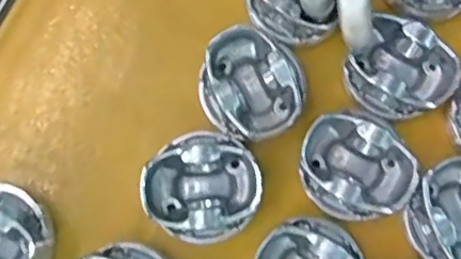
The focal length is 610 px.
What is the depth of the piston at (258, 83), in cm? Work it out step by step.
Opposite edges: (251, 26), (251, 141)
Actual size ≈ 8.6 cm
Apparent size = 141 − 26 = 115 px
Distance = focal length × actual size / apparent size = 610 × 8.6 / 115 = 45.6 cm
